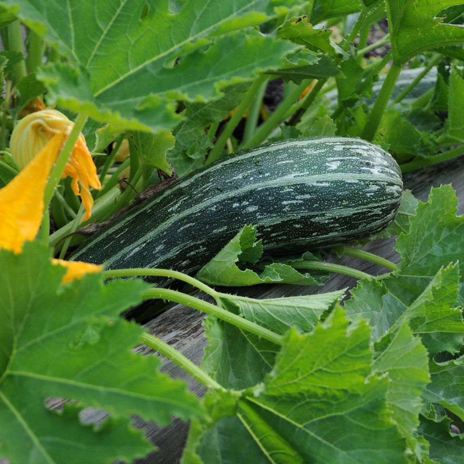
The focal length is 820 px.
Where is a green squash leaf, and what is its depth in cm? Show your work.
Position in the image: (249, 255)
Edge pixels: (205, 264), (323, 274)
Size in pixels = √((323 − 205)² + (274 − 264)²) = 118 px
True size ≈ 11.9 cm
Depth = focal length × true size / size in pixels = 820 × 11.9 / 118 = 82.7 cm
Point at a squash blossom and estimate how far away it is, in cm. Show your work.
Position in the image: (39, 138)
Edge pixels: (22, 119), (99, 189)
Size in pixels = √((99 − 22)² + (189 − 119)²) = 104 px
True size ≈ 9.1 cm
Depth = focal length × true size / size in pixels = 820 × 9.1 / 104 = 71.8 cm
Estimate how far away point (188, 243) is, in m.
0.88
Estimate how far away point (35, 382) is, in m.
0.59
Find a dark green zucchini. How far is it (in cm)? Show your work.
Position in the image: (261, 199)
Edge pixels: (71, 257), (398, 171)
Size in pixels = √((398 − 71)² + (257 − 171)²) = 338 px
True size ≈ 36.6 cm
Depth = focal length × true size / size in pixels = 820 × 36.6 / 338 = 88.8 cm
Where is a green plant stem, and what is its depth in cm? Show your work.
Position in the image: (213, 312)
Edge pixels: (149, 289), (281, 338)
Size in pixels = √((281 − 149)² + (338 − 289)²) = 141 px
True size ≈ 12.4 cm
Depth = focal length × true size / size in pixels = 820 × 12.4 / 141 = 72.1 cm
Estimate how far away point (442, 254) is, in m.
0.85
